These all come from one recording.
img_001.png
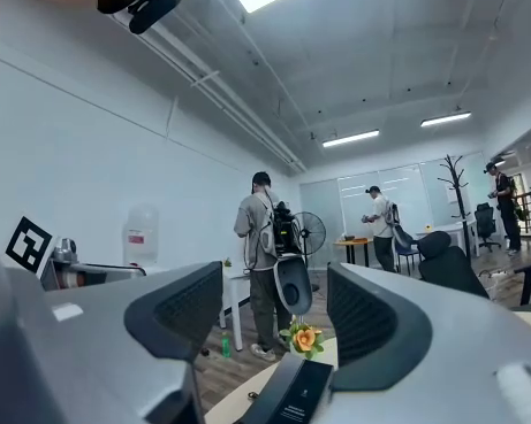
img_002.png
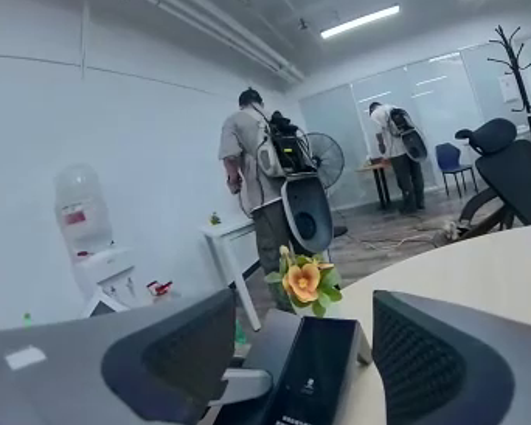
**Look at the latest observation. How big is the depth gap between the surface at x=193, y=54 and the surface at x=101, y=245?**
about 1.10 metres

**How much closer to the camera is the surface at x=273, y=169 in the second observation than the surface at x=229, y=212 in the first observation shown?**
1.28 metres

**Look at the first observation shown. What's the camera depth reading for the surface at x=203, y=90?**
about 1.68 metres

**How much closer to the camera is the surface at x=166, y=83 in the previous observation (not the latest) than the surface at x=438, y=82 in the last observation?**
1.35 metres

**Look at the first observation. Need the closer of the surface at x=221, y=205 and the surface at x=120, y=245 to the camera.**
the surface at x=120, y=245

